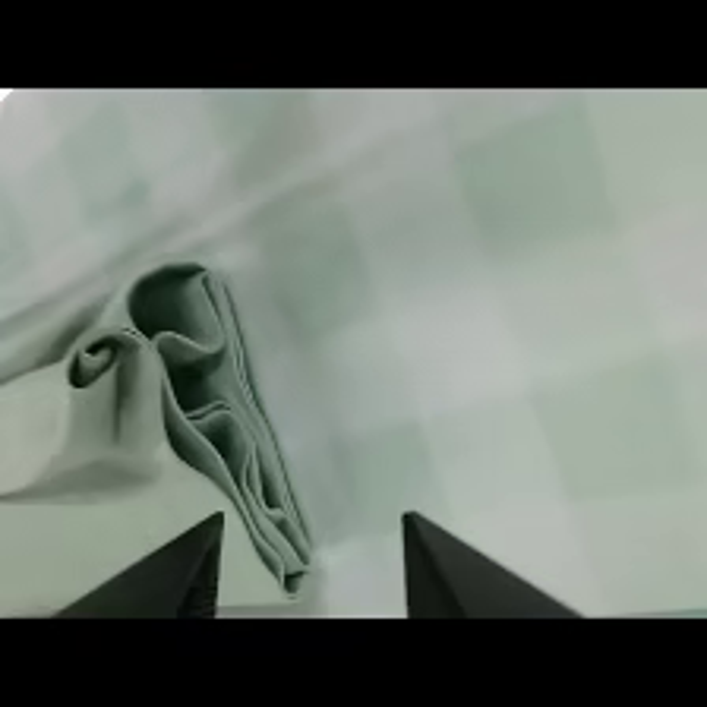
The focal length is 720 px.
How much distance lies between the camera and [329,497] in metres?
0.299

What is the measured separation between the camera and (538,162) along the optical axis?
0.226m

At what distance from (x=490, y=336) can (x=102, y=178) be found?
0.191 metres

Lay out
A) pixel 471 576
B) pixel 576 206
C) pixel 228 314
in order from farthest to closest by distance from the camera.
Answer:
pixel 228 314 > pixel 576 206 > pixel 471 576

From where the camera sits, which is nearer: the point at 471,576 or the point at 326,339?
the point at 471,576

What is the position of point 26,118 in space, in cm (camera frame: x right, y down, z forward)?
(-13.3, -13.0, 34.4)

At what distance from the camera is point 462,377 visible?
256 mm

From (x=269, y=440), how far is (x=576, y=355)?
130 millimetres

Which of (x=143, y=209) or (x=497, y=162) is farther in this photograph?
(x=143, y=209)

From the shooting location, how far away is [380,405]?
277 millimetres

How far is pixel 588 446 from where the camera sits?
23.8 centimetres

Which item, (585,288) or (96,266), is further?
(96,266)

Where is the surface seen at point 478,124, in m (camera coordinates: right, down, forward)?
(0.055, -0.087, 0.234)

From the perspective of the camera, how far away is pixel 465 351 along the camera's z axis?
253 millimetres

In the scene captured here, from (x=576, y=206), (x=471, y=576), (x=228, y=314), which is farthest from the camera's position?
(x=228, y=314)

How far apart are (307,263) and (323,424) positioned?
0.212 feet

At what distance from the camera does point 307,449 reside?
0.300 m

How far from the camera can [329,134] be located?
10.31 inches

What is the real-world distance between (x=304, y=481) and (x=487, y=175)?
142 mm

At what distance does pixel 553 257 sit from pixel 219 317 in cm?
13.6

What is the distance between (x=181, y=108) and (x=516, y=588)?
0.235 meters

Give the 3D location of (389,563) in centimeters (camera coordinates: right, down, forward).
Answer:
(3.3, 6.9, 29.1)

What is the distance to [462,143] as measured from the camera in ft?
0.779
